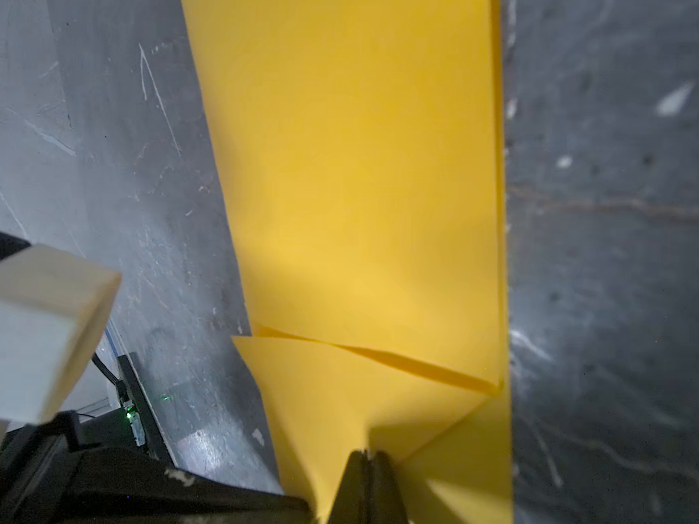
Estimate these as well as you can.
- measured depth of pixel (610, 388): 48 mm
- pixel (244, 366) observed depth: 157 mm
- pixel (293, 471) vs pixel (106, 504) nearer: pixel (106, 504)
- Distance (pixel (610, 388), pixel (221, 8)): 135 mm
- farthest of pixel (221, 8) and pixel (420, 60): pixel (221, 8)
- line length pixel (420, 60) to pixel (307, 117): 34 mm
